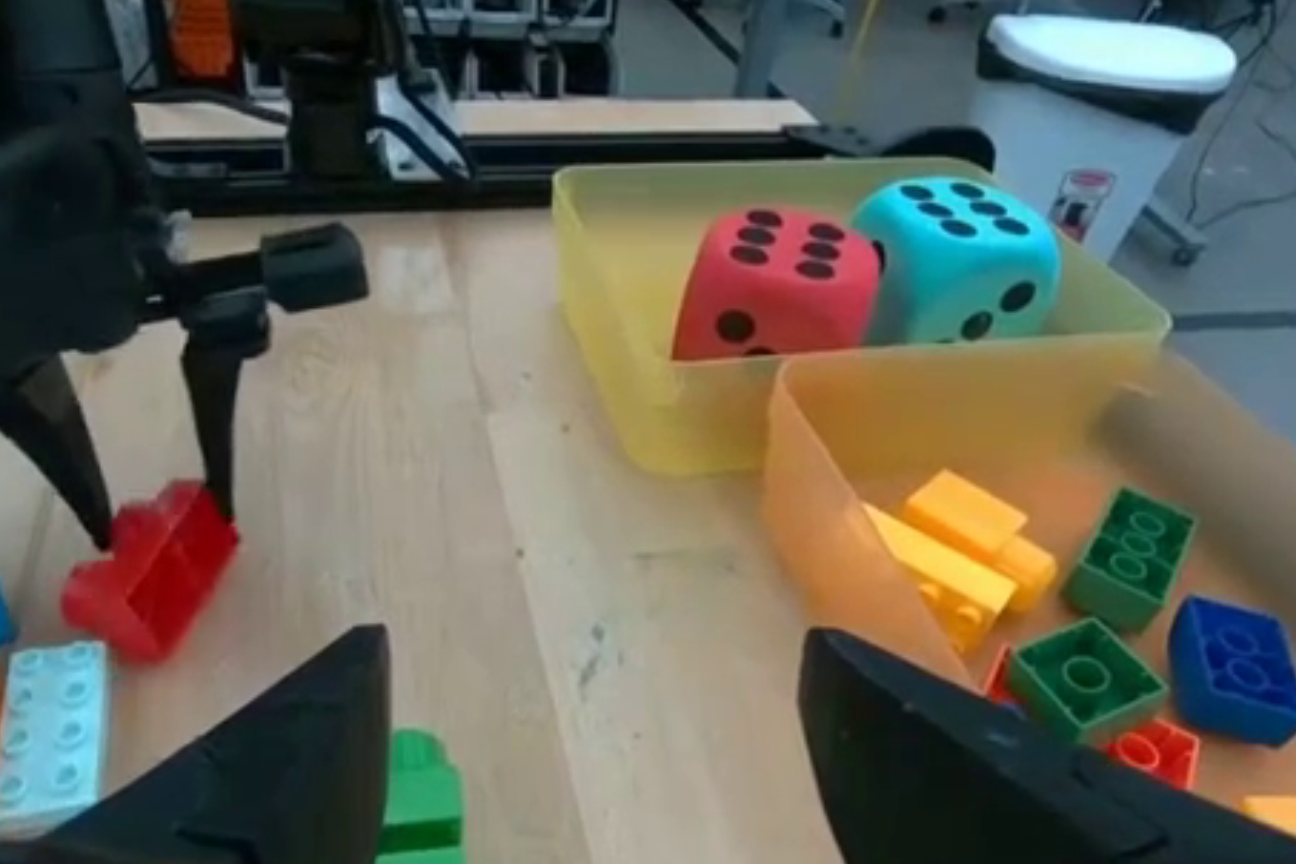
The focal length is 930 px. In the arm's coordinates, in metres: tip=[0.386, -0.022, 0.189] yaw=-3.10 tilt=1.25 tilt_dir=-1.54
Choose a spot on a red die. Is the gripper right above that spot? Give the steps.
Red die: pixel (782, 287)
Going straight down, the gripper lands: below the picture
Gap right in the picture ≈ 0.101 m
Gap up in the picture ≈ 0.287 m
Picture right, in the arm's axes = (cos(yaw), sin(yaw)) = (cos(-3.10), sin(-3.10)) = (-0.999, -0.042)
Picture up, in the arm's axes = (-sin(yaw), cos(yaw)) = (0.042, -0.999)
Move = gap right * picture right + gap up * picture up = 0.101 * (-0.999, -0.042) + 0.287 * (0.042, -0.999) = (-0.089, -0.291) m
Target = tip + move = (0.386, -0.022) + (-0.089, -0.291) = (0.297, -0.313) m
Length of the move = sqrt((-0.089)^2 + (-0.291)^2) = 0.304 m
Lined up (within 0.02 m)? 0.304 >= 0.02, so no
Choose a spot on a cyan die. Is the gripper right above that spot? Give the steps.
Cyan die: pixel (965, 244)
Going straight down, the gripper lands: below the picture
Gap right in the picture ≈ 0.193 m
Gap up in the picture ≈ 0.328 m
Picture right, in the arm's axes = (cos(yaw), sin(yaw)) = (cos(-3.10), sin(-3.10)) = (-0.999, -0.042)
Picture up, in the arm's axes = (-sin(yaw), cos(yaw)) = (0.042, -0.999)
Move = gap right * picture right + gap up * picture up = 0.193 * (-0.999, -0.042) + 0.328 * (0.042, -0.999) = (-0.179, -0.336) m
Target = tip + move = (0.386, -0.022) + (-0.179, -0.336) = (0.207, -0.358) m
Length of the move = sqrt((-0.179)^2 + (-0.336)^2) = 0.381 m
Lined up (within 0.02 m)? 0.381 >= 0.02, so no
